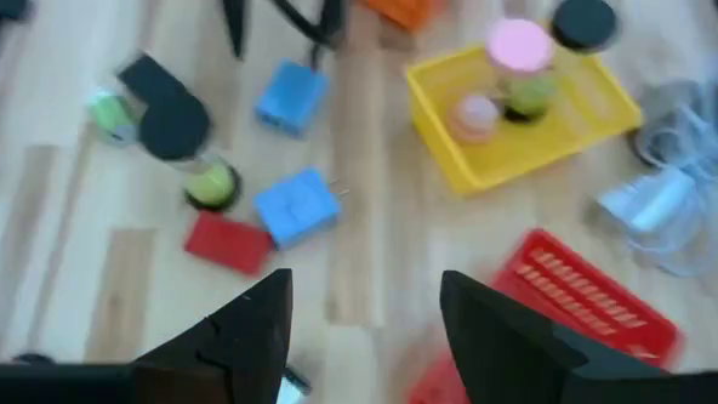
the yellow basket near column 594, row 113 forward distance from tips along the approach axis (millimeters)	244
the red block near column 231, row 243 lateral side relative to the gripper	left
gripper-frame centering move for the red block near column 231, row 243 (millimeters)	left 86, then down 66
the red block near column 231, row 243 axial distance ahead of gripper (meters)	0.18
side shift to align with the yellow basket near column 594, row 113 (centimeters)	right 21
